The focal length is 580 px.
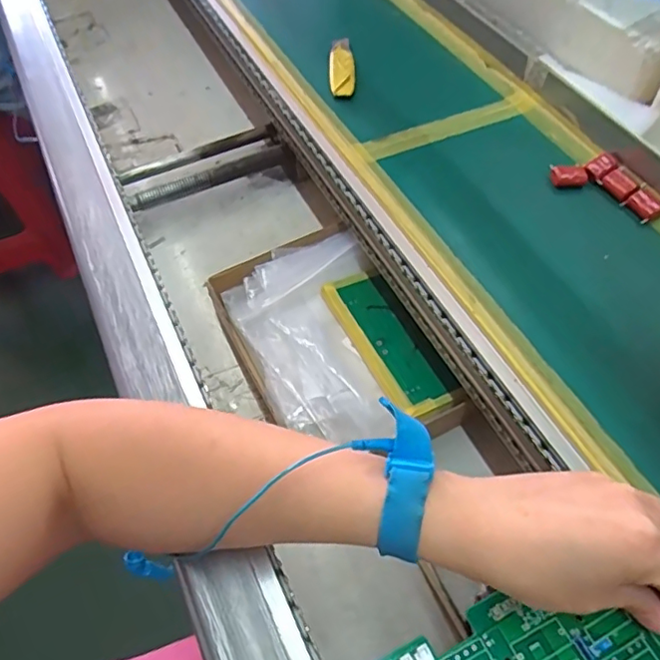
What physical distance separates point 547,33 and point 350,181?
0.912ft

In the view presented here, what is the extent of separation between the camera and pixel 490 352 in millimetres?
388

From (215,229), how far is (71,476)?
0.390m

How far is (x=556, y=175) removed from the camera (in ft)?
1.515

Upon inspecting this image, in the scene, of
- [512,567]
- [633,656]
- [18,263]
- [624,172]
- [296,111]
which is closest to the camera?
[512,567]

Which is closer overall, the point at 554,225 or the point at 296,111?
the point at 554,225

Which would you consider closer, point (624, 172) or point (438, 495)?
point (438, 495)

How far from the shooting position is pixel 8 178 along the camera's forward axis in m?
1.248

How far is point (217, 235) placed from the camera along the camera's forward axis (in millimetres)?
606

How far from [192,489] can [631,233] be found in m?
0.365

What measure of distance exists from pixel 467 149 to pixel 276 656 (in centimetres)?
40.1

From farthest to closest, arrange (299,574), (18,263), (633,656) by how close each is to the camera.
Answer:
(18,263), (299,574), (633,656)

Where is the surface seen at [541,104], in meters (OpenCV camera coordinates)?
(0.189, -0.201, 0.514)

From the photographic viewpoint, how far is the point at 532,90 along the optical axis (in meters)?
0.522

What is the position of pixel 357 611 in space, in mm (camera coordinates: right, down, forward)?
(19, 197, 404)

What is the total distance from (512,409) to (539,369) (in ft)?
0.101

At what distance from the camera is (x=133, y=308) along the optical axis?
409 millimetres

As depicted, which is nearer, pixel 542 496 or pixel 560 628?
pixel 542 496

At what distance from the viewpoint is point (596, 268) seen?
0.418m

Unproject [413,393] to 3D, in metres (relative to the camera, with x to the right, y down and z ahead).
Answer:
(0.066, 0.050, 0.458)

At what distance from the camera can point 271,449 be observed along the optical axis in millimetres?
283

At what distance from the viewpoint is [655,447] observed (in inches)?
14.09

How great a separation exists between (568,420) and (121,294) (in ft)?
1.033
